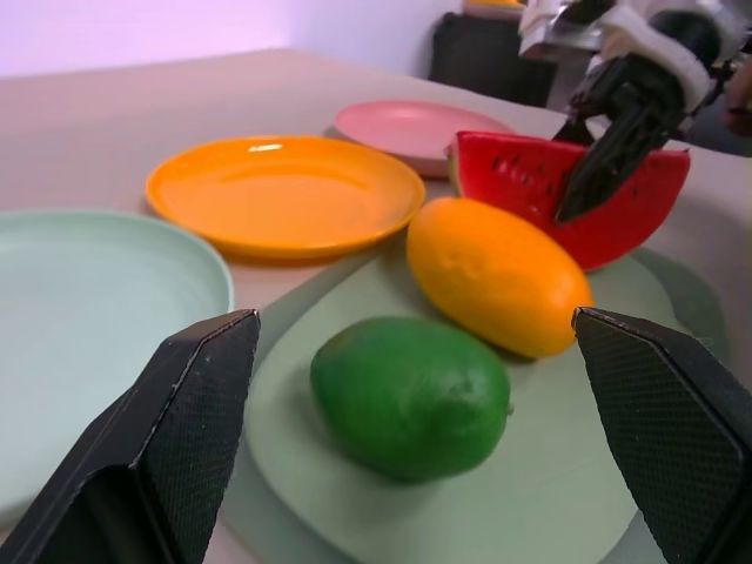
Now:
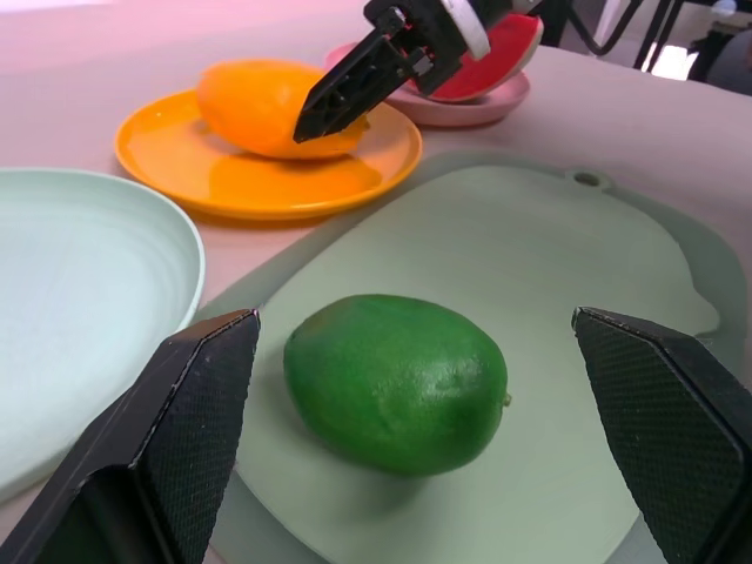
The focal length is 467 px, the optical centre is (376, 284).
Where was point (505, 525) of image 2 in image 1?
[512, 525]
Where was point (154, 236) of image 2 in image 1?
[184, 270]
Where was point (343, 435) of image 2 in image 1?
[366, 436]
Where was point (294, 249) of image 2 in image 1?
[311, 284]
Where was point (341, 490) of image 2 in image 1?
[361, 493]
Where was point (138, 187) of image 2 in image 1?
[170, 226]
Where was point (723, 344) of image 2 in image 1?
hidden
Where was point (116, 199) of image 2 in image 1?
[150, 236]
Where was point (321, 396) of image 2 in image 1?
[347, 401]
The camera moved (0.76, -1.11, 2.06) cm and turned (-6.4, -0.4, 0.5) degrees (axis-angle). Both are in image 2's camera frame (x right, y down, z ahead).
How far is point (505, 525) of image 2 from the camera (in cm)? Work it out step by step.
Match in image 1: (512, 525)
Lens distortion: small
With the camera's turn undone = (512, 525) rotated by (6.4, 0.4, -0.5) degrees = (511, 462)
Parallax in y = 462 - 525 = -63 px
Pixels from centre = 462 - 284 = 178 px
Depth = (focal length · move down - pixels from centre · move ahead) / parallax = (467 · (-1.11) - 178 · 2.06) / (-63) = (-518.37 - 366.68) / (-63) = -885.05 / (-63) = 14.0 cm
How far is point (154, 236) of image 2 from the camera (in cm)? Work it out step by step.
Match in image 1: (184, 270)
Lens distortion: small
With the camera's turn undone = (184, 270) rotated by (6.4, 0.4, -0.5) degrees = (186, 219)
Parallax in x = 186 - 154 = 32 px
Pixels from centre = 186 - 376 = -190 px
Depth = (focal length · move right - pixels from centre · move ahead) / parallax = (467 · 0.76 - (-190) · 2.06) / 32 = (354.92 - (-391.4)) / 32 = 746.32 / 32 = 23.3 cm
